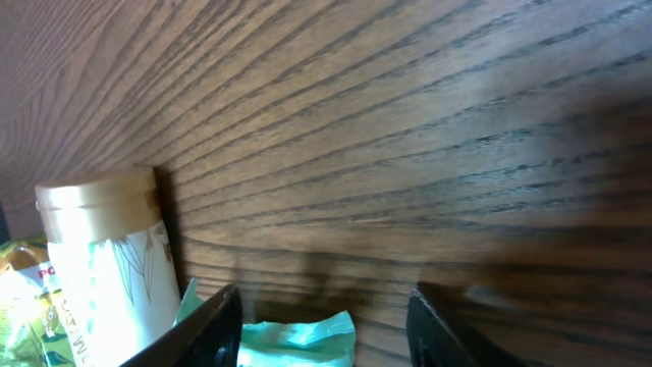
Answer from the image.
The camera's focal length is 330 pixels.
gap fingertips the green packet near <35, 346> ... 207 mm
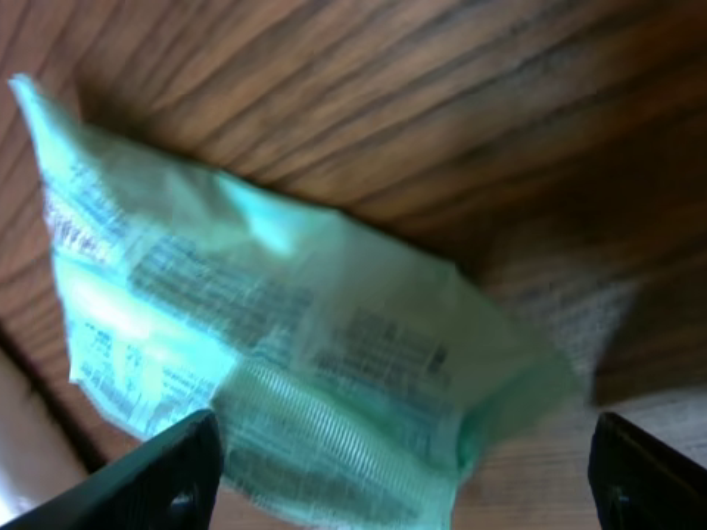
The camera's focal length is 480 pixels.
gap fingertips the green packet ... 44 mm
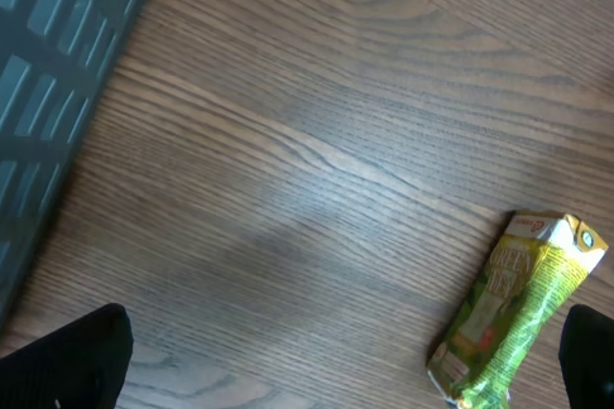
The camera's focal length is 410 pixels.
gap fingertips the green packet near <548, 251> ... 194 mm
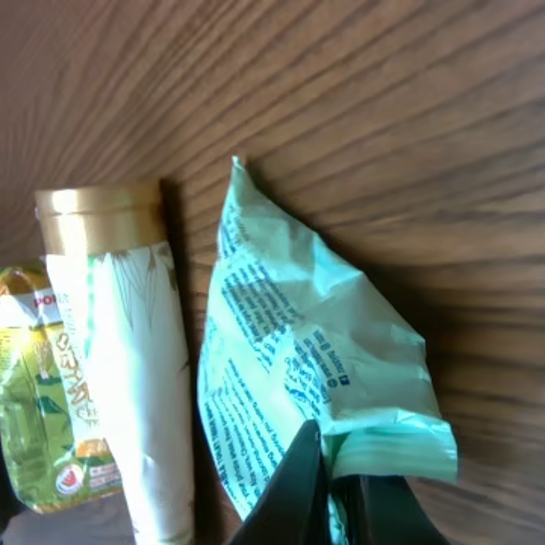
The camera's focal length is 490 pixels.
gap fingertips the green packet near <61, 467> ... 236 mm
